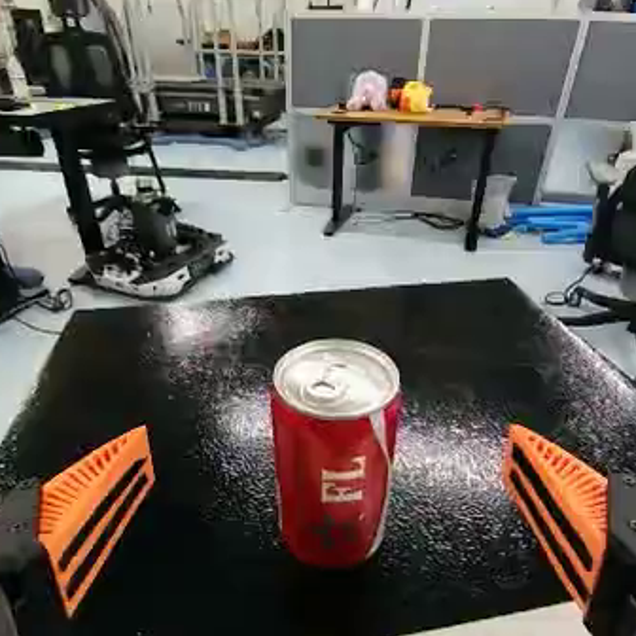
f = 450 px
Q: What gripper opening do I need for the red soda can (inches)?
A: Looks like 2.1 inches.
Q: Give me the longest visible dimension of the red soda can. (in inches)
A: About 4.5 inches.
